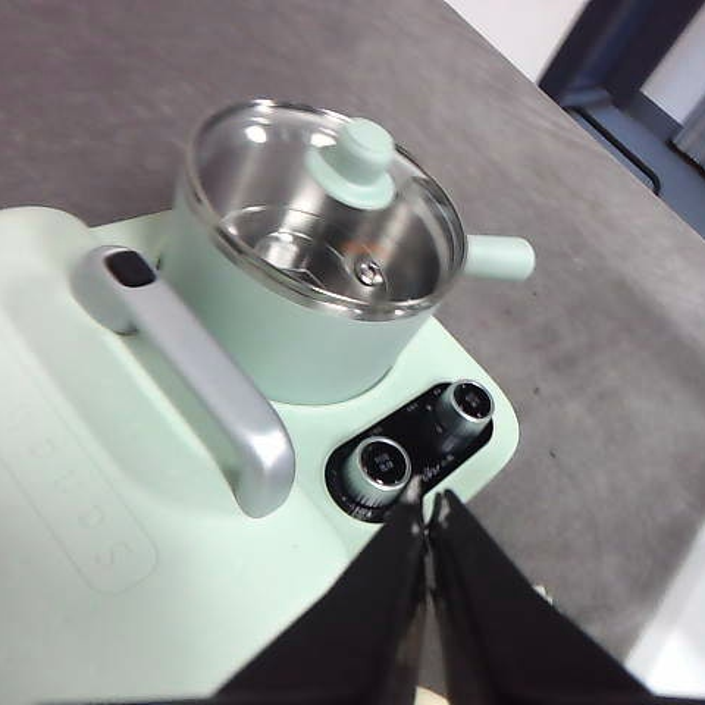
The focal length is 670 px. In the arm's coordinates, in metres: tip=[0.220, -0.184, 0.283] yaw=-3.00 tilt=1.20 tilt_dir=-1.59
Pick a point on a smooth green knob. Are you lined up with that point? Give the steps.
Smooth green knob: at (348, 168)
Going straight down, the gripper lands: below the image
Error right in the image ≈ -0.017 m
Error up in the image ≈ 0.236 m
Image right, in the arm's axes = (cos(yaw), sin(yaw)) = (cos(-3.00), sin(-3.00)) = (-0.990, -0.141)
Image up, in the arm's axes = (-sin(yaw), cos(yaw)) = (0.141, -0.990)
Move = error right × image right + error up × image up = -0.017 × (-0.990, -0.141) + 0.236 × (0.141, -0.990) = (0.050, -0.231) m
New position = tip + move = (0.220, -0.184) + (0.050, -0.231) = (0.270, -0.415) m
Distance to move = √(0.050² + (-0.231)²) = 0.236 m
Lined up (within 0.02 m)? 0.236 ≥ 0.02, so no
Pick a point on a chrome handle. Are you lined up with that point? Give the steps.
Chrome handle: at (116, 285)
Going straight down, the gripper lands: below the image
Error right in the image ≈ -0.098 m
Error up in the image ≈ 0.159 m
Image right, in the arm's axes = (cos(yaw), sin(yaw)) = (cos(-3.00), sin(-3.00)) = (-0.990, -0.141)
Image up, in the arm's axes = (-sin(yaw), cos(yaw)) = (0.141, -0.990)
Move = error right × image right + error up × image up = -0.098 × (-0.990, -0.141) + 0.159 × (0.141, -0.990) = (0.119, -0.144) m
New position = tip + move = (0.220, -0.184) + (0.119, -0.144) = (0.339, -0.328) m
Distance to move = √(0.119² + (-0.144)²) = 0.187 m
Lined up (within 0.02 m)? 0.187 ≥ 0.02, so no
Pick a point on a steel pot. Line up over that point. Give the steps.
Steel pot: at (322, 304)
Going straight down, the gripper lands: below the image
Error right in the image ≈ -0.013 m
Error up in the image ≈ 0.174 m
Image right, in the arm's axes = (cos(yaw), sin(yaw)) = (cos(-3.00), sin(-3.00)) = (-0.990, -0.141)
Image up, in the arm's axes = (-sin(yaw), cos(yaw)) = (0.141, -0.990)
Move = error right × image right + error up × image up = -0.013 × (-0.990, -0.141) + 0.174 × (0.141, -0.990) = (0.037, -0.170) m
New position = tip + move = (0.220, -0.184) + (0.037, -0.170) = (0.257, -0.354) m
Distance to move = √(0.037² + (-0.170)²) = 0.174 m
Already lined up (within 0.02 m)? 0.174 ≥ 0.02, so no
